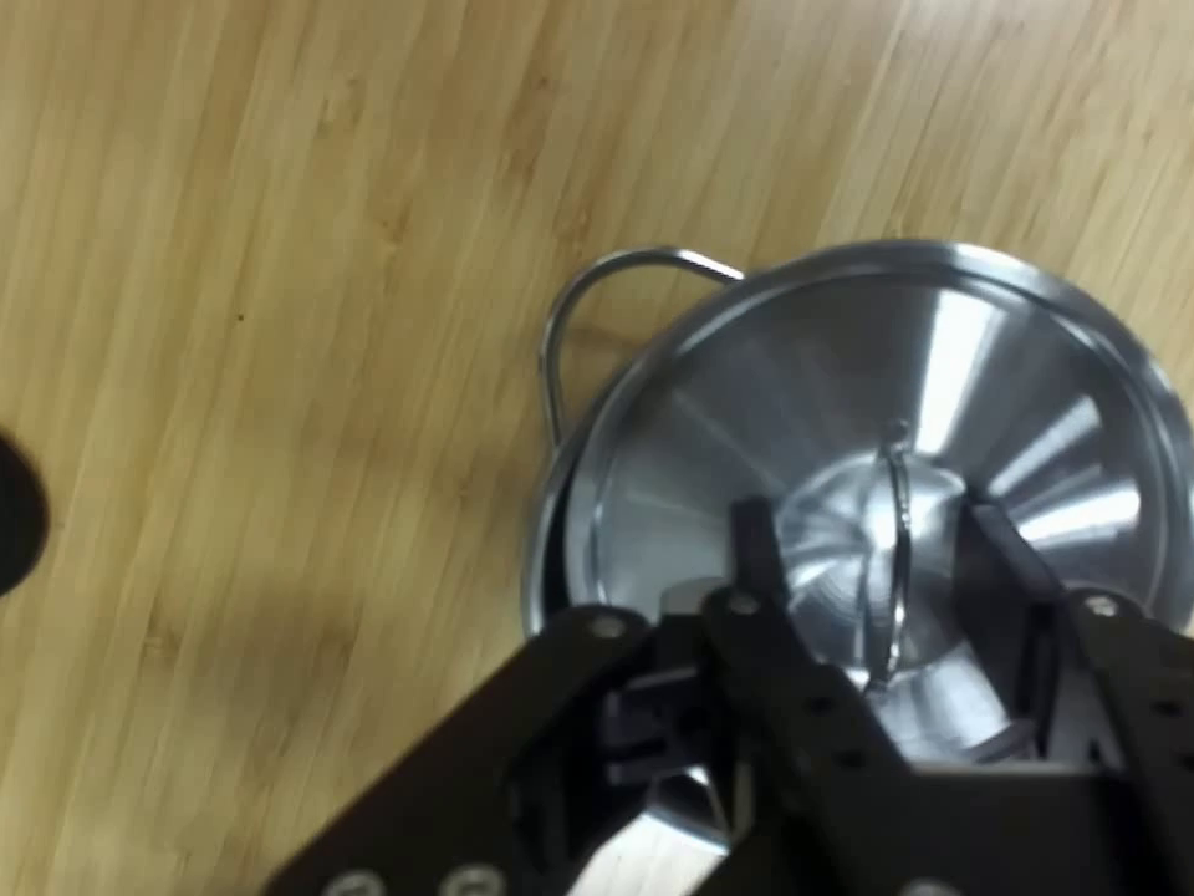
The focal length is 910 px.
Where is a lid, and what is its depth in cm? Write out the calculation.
Position in the image: (907, 371)
Edge pixels: (639, 358), (1190, 612)
Size in the image = √((1190 - 639)² + (612 - 358)²) = 607 px
Real size ≈ 11.6 cm
Depth = focal length · real size / size in the image = 910 · 11.6 / 607 = 17.4 cm
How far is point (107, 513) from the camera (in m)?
0.212
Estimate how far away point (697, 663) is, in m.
0.121
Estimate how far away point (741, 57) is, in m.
0.206
